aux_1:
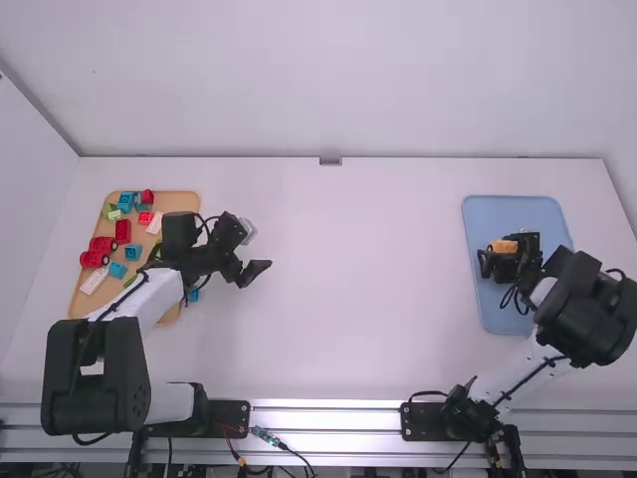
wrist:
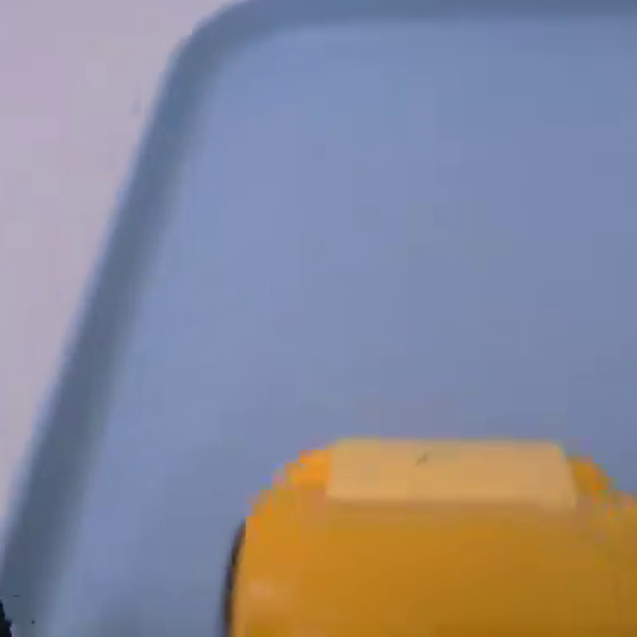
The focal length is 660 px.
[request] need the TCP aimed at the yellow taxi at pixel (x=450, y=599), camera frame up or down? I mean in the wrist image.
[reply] up
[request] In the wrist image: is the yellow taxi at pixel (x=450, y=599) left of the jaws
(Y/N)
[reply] N
